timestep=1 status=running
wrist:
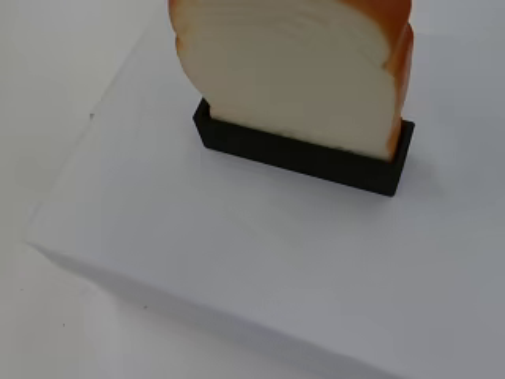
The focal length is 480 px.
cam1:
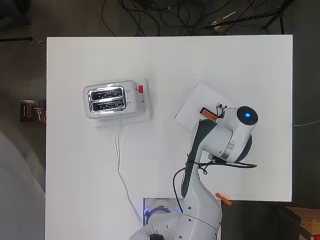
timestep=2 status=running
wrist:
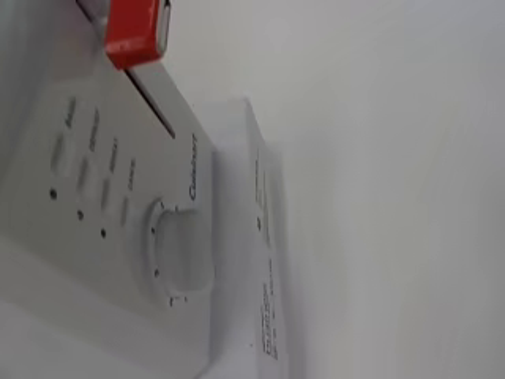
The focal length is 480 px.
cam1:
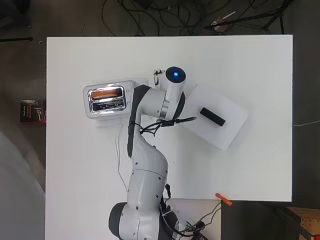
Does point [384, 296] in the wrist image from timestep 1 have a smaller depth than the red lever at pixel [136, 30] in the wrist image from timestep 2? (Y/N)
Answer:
N
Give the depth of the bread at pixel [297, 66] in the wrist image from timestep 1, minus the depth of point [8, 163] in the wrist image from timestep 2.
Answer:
9.1cm
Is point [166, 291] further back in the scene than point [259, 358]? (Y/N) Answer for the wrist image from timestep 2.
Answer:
N
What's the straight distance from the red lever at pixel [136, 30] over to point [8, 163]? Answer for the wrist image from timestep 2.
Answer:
approximately 7.0cm
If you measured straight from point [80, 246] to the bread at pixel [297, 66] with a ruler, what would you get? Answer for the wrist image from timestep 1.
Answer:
approximately 16.4cm
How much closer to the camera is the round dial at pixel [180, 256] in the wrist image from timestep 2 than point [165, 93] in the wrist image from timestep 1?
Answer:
11.5cm
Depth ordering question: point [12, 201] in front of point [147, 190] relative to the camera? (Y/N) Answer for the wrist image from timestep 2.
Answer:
Y
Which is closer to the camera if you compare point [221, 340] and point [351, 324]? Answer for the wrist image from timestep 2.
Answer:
point [221, 340]
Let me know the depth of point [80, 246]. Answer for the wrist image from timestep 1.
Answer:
approximately 28.2cm
